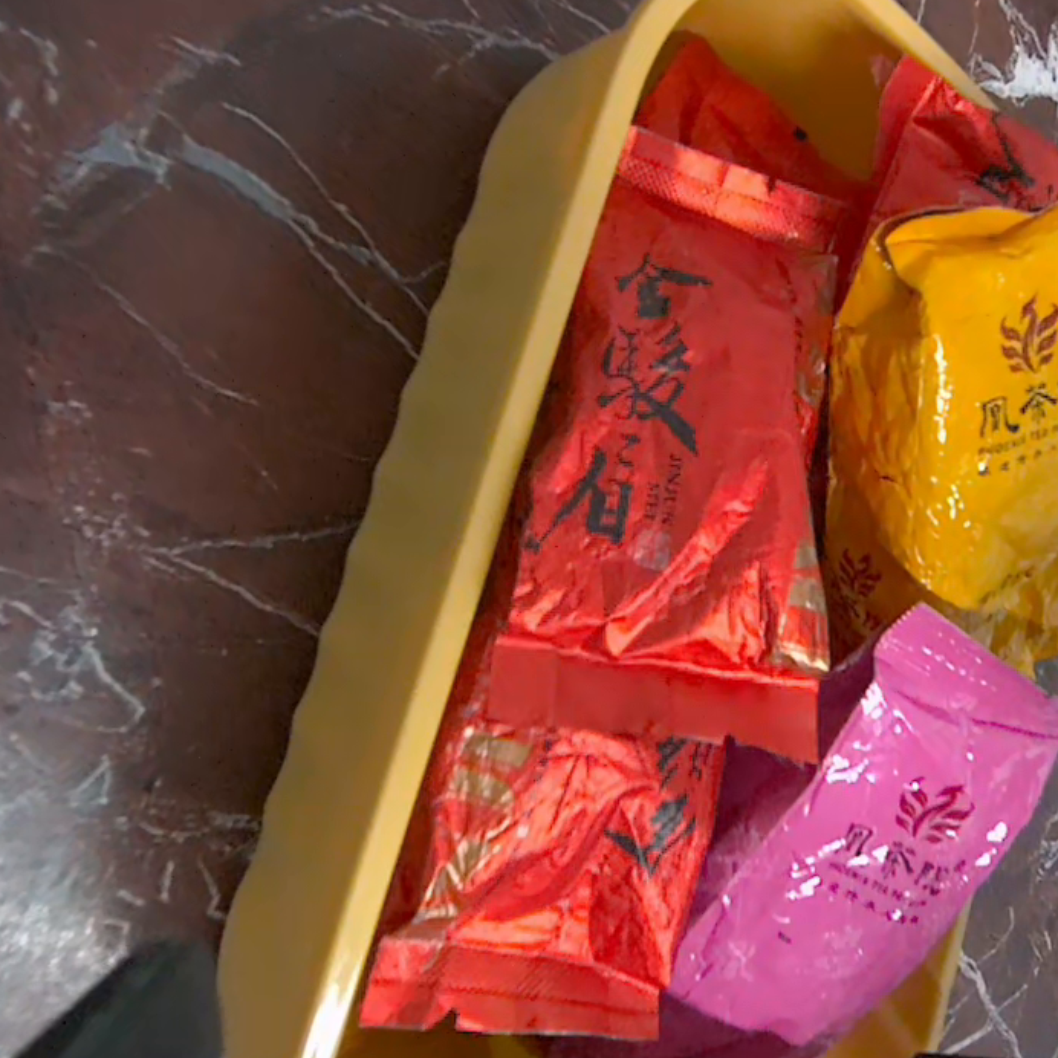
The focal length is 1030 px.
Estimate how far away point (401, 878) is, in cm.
16.3
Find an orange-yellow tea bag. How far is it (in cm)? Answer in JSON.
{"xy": [974, 398], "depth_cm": 17.8}
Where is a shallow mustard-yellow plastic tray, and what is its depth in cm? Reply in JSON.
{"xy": [791, 9], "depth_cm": 20.4}
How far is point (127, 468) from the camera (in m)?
0.182
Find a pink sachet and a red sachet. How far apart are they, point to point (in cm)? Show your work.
Pink sachet: pixel (852, 856), depth ≈ 18.7 cm
Red sachet: pixel (668, 589), depth ≈ 15.7 cm
Gap across the image ≈ 6.1 cm
Depth gap = 18.7 − 15.7 = 3.0 cm
Total distance = √(gap across the image² + depth gap²) = √(6.1² + 3.0²) = 6.8 cm
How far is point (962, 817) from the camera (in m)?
0.192
